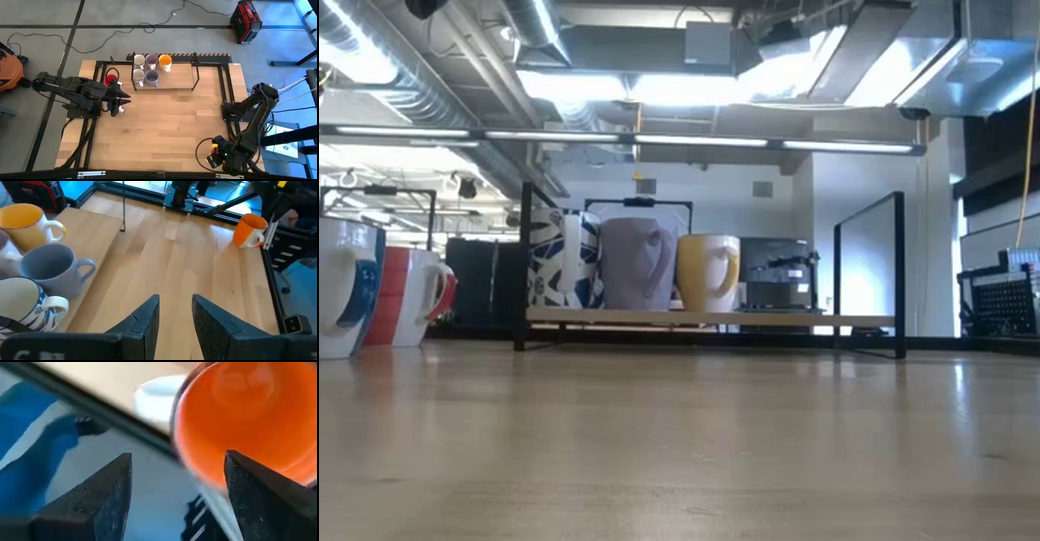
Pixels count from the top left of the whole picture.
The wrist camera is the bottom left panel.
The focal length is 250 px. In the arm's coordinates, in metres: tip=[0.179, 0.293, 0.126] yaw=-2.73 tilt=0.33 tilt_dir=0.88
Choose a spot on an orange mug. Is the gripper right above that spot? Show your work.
Orange mug: at (262, 414)
Spot straight below the gripper: (210, 377)
Error right in the image ~ 0.047 m
Error up in the image ~ -0.026 m
Image right, in the arm's axes = (cos(yaw), sin(yaw)) = (cos(-2.73), sin(-2.73)) = (-0.916, -0.400)
Image up, in the arm's axes = (-sin(yaw), cos(yaw)) = (0.400, -0.916)
Move = error right * image right + error up * image up = 0.047 * (-0.916, -0.400) + (-0.026) * (0.400, -0.916) = (-0.053, 0.005) m
Goal = tip + move = (0.179, 0.293) + (-0.053, 0.005) = (0.126, 0.298) m
Length of the move = sqrt((-0.053)**2 + 0.005**2) = 0.053 m
Lined up (within 0.02 m)? 0.053 >= 0.02, so no
